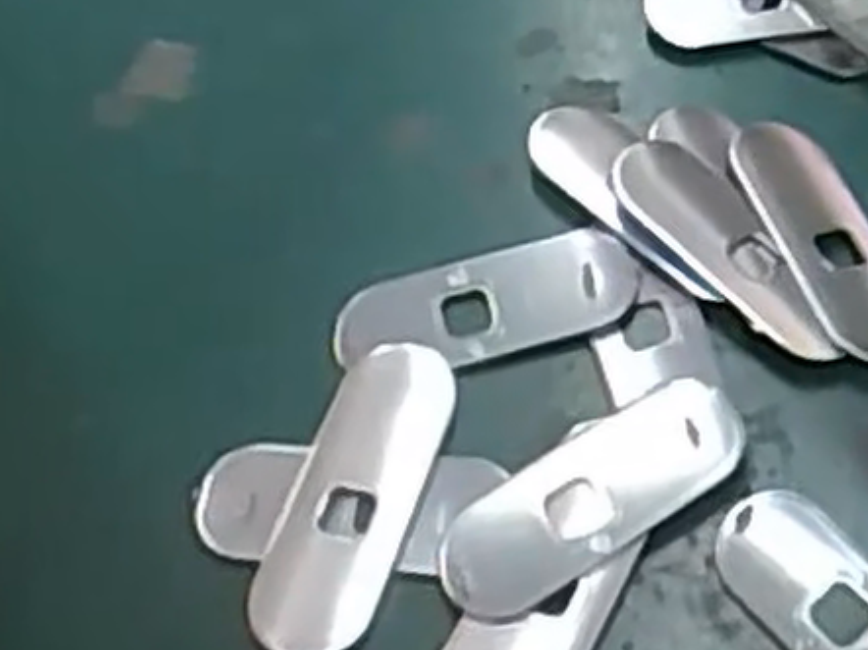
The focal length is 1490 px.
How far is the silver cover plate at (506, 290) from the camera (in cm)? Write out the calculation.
Endpoints: (332, 350), (643, 267)
True size ≈ 5.4 cm
Size in pixels = √((643 - 332)² + (350 - 267)²) = 322 px
Depth = focal length · true size / size in pixels = 1490 · 5.4 / 322 = 25.0 cm
